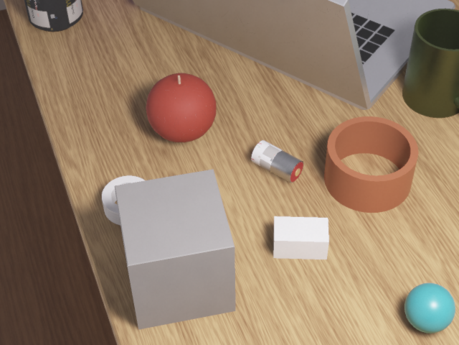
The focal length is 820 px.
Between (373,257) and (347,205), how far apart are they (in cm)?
6.6

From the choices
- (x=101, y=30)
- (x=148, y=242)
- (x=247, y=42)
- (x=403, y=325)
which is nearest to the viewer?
(x=148, y=242)

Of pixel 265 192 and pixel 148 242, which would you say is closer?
pixel 148 242

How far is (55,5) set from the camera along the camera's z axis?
100.8 centimetres

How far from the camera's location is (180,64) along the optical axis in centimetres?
99.8

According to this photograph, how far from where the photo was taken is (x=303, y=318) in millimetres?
755

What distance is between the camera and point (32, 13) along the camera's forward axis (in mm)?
1024

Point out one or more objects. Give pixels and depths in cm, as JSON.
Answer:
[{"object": "box", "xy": [177, 248], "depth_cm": 68.7}]

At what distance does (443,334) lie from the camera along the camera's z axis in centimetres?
74.2

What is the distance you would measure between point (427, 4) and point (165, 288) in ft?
1.822

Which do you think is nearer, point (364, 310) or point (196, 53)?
point (364, 310)

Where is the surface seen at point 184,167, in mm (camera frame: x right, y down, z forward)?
(-48, -5, 883)

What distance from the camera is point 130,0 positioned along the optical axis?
1.086 metres

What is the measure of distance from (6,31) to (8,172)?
1.684 ft

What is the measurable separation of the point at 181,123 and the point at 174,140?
0.096 feet

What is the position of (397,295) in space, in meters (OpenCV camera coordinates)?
(0.157, 0.114, 0.771)

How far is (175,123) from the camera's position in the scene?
0.862 metres

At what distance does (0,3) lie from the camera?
7.315 ft
